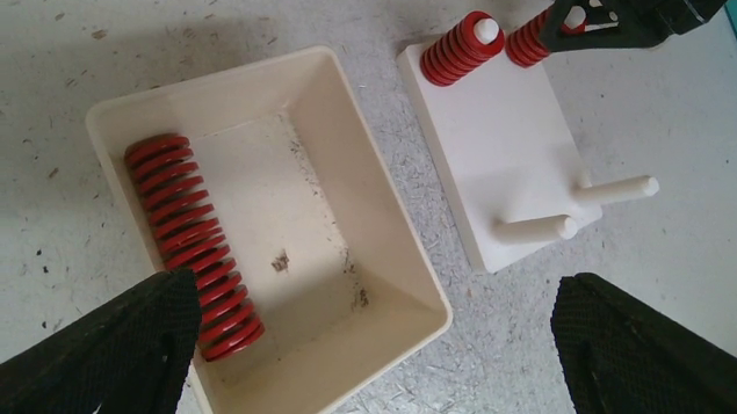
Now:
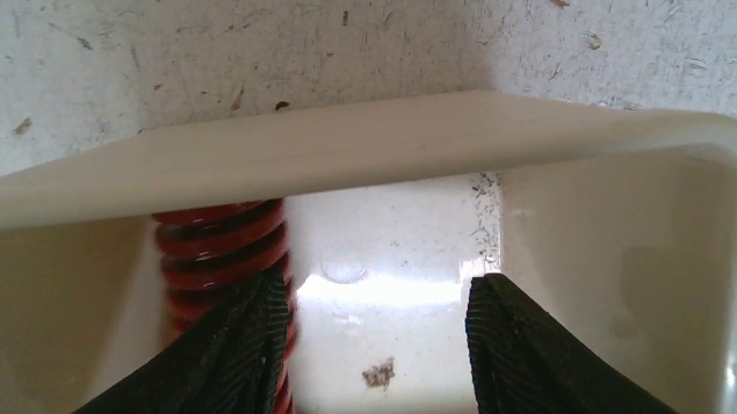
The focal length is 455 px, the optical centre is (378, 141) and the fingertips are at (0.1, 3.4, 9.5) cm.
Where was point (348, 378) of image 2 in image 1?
[265, 267]
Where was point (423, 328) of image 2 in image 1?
[293, 228]
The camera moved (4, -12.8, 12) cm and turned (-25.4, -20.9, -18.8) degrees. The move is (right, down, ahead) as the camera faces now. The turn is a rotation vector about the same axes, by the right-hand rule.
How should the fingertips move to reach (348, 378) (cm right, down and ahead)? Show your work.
Match in image 1: (265, 267)
Lens distortion: small
Corrected for the turn = (265, 267) rotated by (25.4, 20.9, 18.8) degrees = (433, 48)
Shift in y = 48 - 378 = -330 px
Pixels from centre = 48 - 141 = -93 px
Depth = (focal length × move down - pixels from centre × move ahead) / shift = (455 × (-12.8) - (-93) × 12) / (-330) = (-5824 - (-1116)) / (-330) = -4708 / (-330) = 14.3 cm
Right of the camera = (x - centre x) × depth / focal length = (348 - 378) × 14.3 / 455 = -0.9 cm
Down from the camera = (y - centre y) × depth / focal length = (378 - 141) × 14.3 / 455 = 7.4 cm
From the fingertips = (right, down, depth) - fingertips = (-0.9, 7.4, 14.3) - (0.1, 3.4, 9.5) = (-1.0, 4.0, 4.8) cm
Is that point where the fingertips would close? no
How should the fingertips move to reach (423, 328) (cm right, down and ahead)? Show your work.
Match in image 1: (293, 228)
Lens distortion: small
Corrected for the turn = (293, 228) rotated by (25.4, 20.9, 18.8) degrees = (471, 19)
Shift in y = 19 - 328 = -309 px
Pixels from centre = 19 - 141 = -122 px
Depth = (focal length × move down - pixels from centre × move ahead) / shift = (455 × (-12.8) - (-122) × 12) / (-309) = (-5824 - (-1464)) / (-309) = -4360 / (-309) = 14.1 cm
Right of the camera = (x - centre x) × depth / focal length = (423 - 378) × 14.1 / 455 = 1.4 cm
Down from the camera = (y - centre y) × depth / focal length = (328 - 141) × 14.1 / 455 = 5.8 cm
From the fingertips = (right, down, depth) - fingertips = (1.4, 5.8, 14.1) - (0.1, 3.4, 9.5) = (1.3, 2.4, 4.6) cm
Is that point where the fingertips would close? no
